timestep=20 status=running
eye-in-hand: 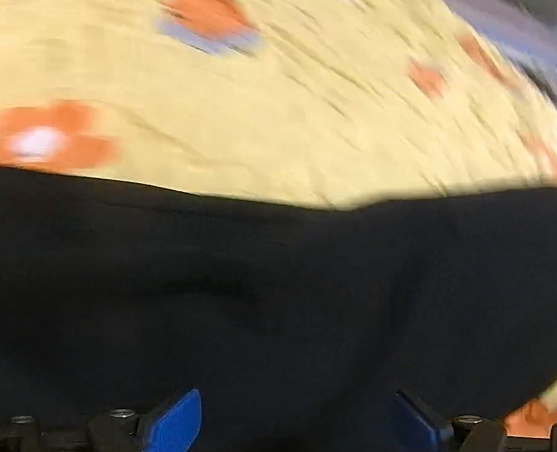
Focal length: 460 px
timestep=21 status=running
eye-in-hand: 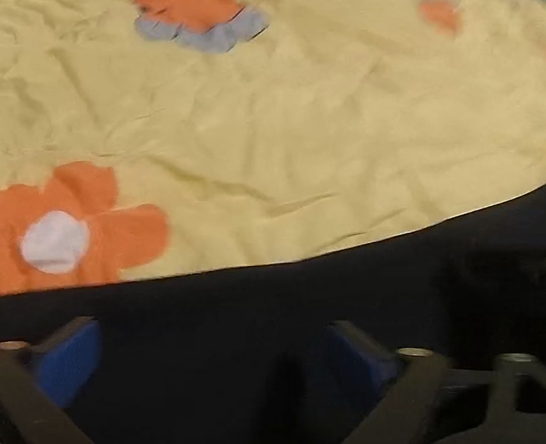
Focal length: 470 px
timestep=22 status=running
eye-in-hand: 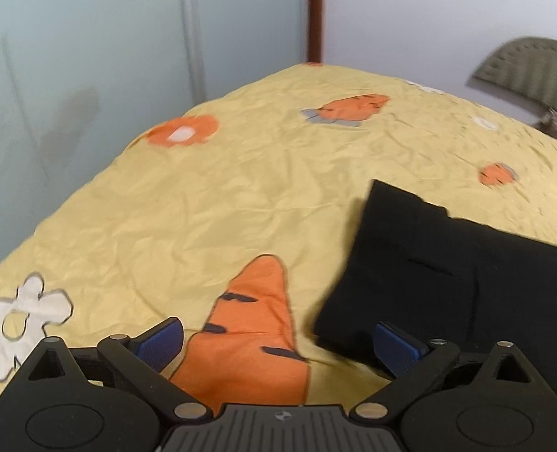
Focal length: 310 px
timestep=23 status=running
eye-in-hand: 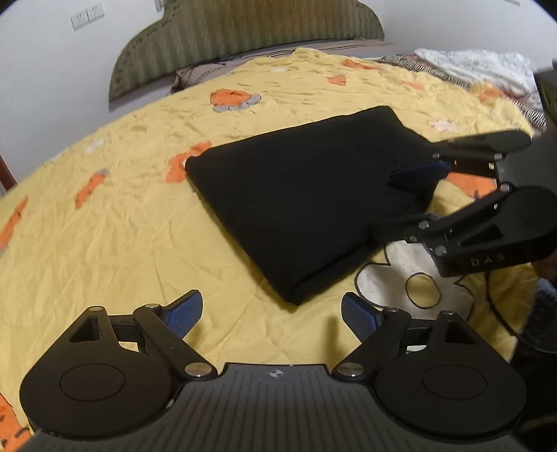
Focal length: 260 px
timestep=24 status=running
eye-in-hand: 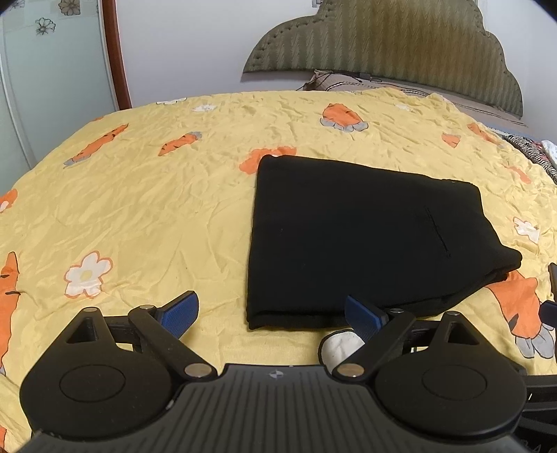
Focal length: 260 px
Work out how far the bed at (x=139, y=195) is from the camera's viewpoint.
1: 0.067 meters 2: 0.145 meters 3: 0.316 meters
3
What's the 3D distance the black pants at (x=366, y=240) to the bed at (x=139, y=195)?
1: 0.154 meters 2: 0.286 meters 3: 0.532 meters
2
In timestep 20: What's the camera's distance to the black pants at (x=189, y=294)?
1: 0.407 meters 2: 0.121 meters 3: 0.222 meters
3
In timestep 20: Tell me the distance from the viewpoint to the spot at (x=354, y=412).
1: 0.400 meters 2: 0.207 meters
2
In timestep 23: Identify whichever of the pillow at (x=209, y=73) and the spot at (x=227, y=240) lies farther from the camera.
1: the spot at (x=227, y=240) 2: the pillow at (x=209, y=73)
2
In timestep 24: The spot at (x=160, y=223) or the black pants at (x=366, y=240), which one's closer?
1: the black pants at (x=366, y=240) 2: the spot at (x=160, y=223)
1
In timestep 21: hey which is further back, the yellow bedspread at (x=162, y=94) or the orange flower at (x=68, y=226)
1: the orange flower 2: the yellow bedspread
2
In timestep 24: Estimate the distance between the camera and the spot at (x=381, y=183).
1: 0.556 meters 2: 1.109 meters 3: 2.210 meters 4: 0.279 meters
4
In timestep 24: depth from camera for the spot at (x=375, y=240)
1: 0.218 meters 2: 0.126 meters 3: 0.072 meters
1
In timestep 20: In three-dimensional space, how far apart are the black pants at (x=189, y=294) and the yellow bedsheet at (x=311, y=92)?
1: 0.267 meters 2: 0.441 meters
1
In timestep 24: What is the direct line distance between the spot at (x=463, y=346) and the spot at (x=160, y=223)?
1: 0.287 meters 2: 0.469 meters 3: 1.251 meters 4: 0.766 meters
1
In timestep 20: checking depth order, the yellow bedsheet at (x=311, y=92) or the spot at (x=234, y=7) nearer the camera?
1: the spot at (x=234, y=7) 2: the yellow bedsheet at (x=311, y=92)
2
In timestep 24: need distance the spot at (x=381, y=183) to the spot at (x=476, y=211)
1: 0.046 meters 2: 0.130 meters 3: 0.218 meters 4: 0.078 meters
2
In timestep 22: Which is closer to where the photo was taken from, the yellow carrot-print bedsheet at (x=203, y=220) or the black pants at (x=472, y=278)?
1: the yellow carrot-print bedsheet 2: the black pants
2
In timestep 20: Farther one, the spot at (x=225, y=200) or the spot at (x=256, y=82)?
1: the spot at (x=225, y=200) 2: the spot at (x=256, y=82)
2
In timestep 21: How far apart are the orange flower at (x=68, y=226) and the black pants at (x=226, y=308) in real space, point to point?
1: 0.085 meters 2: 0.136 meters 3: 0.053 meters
1
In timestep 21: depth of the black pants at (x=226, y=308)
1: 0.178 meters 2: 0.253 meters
1
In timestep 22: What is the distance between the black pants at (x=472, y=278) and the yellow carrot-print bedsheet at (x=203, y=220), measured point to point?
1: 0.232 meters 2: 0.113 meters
1
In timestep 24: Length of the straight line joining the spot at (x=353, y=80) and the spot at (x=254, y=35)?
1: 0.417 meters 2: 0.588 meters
2
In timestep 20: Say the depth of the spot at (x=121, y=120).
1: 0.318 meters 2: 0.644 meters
1
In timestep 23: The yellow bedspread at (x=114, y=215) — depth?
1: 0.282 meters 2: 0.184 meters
1
